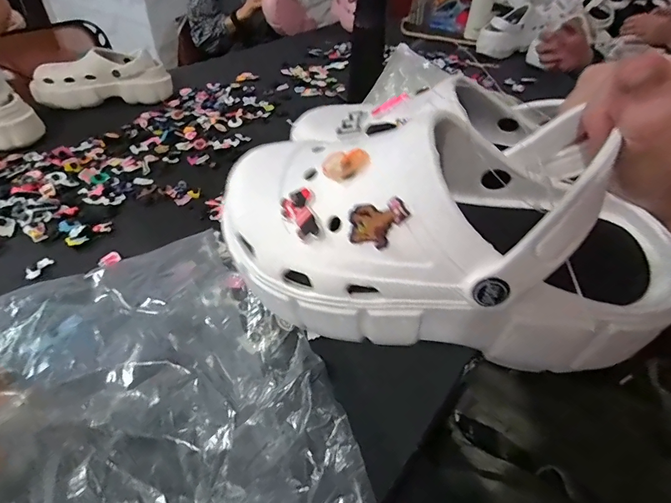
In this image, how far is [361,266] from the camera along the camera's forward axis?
0.201 meters

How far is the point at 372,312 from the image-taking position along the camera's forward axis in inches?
8.38

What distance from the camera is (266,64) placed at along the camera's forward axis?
1209 mm

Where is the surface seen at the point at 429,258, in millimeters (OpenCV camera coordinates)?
(45, 4, 192)

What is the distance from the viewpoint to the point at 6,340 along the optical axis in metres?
0.256

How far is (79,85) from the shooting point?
0.793 m

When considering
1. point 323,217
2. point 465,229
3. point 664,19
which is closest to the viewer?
point 465,229

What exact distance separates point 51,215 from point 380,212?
56.4 centimetres

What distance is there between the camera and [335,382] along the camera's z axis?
1.269ft

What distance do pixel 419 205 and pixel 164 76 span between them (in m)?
0.884

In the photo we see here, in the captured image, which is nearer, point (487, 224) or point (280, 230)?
point (280, 230)

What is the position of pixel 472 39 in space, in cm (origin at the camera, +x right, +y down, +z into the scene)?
(45.8, -71.1, 135.5)

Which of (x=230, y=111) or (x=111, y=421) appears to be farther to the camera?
(x=230, y=111)

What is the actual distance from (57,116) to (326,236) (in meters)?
0.889

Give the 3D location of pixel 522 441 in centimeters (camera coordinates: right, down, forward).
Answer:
(42.2, 42.9, 91.9)

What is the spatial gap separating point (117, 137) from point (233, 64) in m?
0.602

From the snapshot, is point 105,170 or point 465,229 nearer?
point 465,229

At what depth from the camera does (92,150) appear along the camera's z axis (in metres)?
0.697

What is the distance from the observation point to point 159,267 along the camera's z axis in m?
0.326

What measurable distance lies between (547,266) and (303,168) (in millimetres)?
133

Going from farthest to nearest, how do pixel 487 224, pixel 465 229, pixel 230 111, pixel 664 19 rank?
pixel 664 19 → pixel 230 111 → pixel 487 224 → pixel 465 229

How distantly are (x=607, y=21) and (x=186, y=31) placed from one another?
77.64 inches

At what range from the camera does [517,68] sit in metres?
1.170
